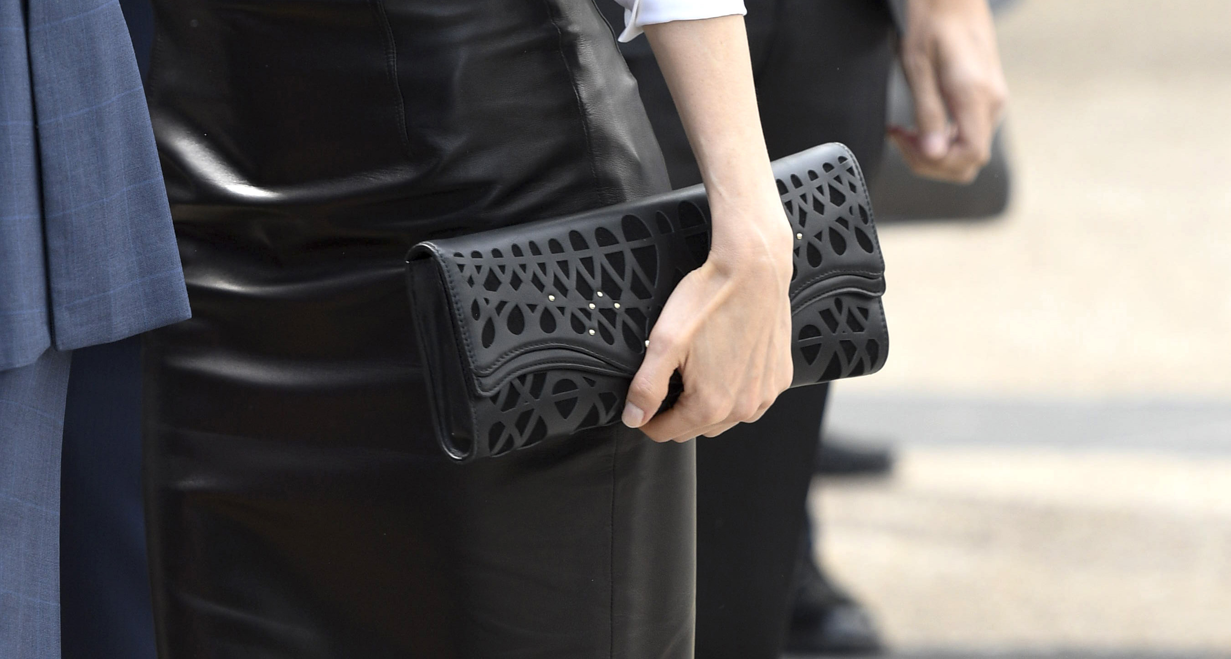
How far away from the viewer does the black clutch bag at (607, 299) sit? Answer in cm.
116.9
